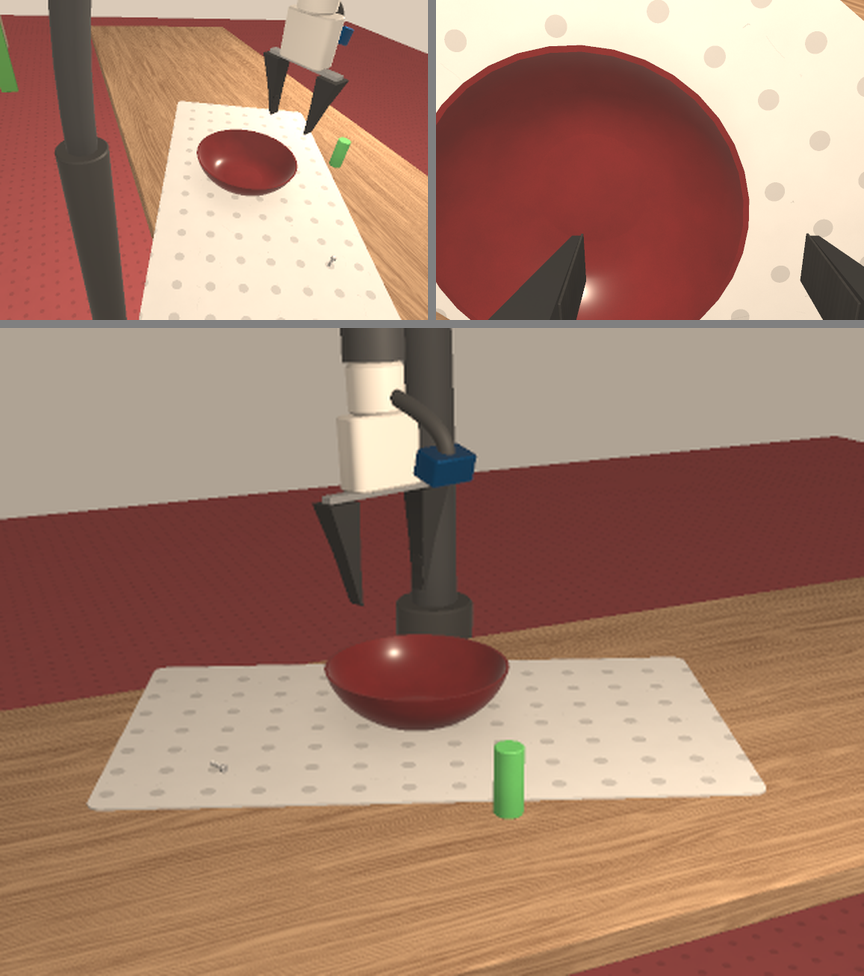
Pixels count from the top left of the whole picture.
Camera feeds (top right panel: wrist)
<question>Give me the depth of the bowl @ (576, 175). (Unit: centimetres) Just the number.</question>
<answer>24.9</answer>
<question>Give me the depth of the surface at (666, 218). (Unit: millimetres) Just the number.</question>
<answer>253</answer>
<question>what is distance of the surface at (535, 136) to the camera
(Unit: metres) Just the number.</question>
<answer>0.241</answer>
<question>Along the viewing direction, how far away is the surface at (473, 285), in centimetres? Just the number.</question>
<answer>23.0</answer>
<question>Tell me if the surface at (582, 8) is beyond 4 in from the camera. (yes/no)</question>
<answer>yes</answer>
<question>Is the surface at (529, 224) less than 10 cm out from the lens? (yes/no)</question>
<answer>no</answer>
